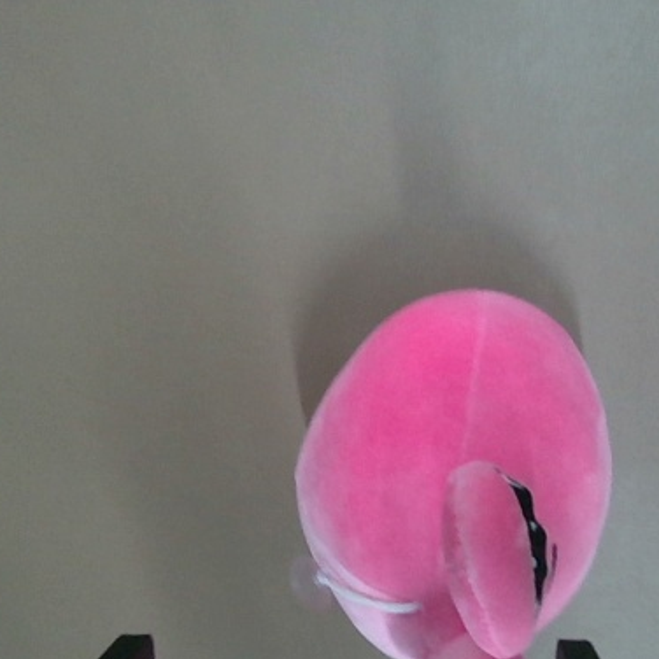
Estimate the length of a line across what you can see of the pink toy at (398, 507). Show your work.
Real span ≈ 14.1 cm
Edge pixels: (300, 459), (574, 593)
Apparent span = √((574 - 300)² + (593 - 459)²) = 305 px
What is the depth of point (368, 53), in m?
0.314
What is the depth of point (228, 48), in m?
0.322
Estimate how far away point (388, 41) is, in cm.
31.1
